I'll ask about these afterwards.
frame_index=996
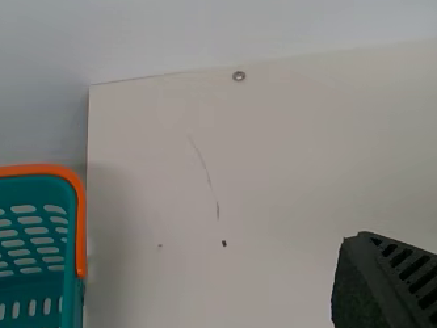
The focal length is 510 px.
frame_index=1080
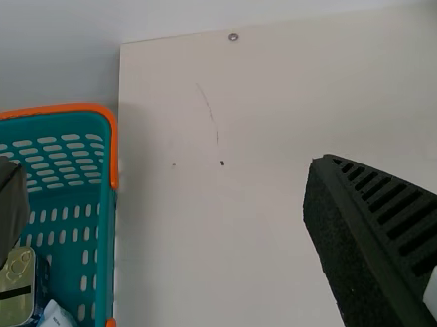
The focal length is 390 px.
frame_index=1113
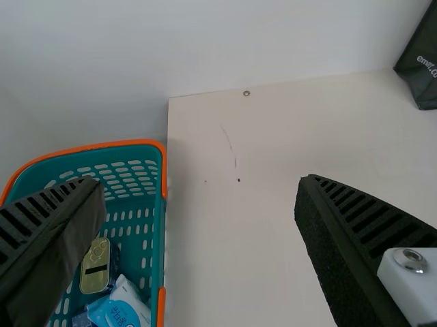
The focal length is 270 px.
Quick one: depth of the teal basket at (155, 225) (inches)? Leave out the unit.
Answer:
15
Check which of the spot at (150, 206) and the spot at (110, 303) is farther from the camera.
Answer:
spot at (150, 206)
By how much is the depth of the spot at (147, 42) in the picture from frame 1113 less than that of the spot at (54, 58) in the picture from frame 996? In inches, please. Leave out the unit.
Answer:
3
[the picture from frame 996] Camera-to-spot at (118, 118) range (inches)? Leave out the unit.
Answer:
22
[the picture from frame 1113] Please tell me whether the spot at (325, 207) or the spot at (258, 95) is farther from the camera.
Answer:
spot at (258, 95)
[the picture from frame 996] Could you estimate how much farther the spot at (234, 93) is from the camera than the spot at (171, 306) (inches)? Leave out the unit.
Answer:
5
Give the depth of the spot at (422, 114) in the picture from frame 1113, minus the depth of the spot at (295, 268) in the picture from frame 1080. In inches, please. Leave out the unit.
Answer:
3
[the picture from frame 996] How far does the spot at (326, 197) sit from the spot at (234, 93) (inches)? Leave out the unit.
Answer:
6
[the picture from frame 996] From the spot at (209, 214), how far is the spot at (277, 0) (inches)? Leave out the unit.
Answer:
9
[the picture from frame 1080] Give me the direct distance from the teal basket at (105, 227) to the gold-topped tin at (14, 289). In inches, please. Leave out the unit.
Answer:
9
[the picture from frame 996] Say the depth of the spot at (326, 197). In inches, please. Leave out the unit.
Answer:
19
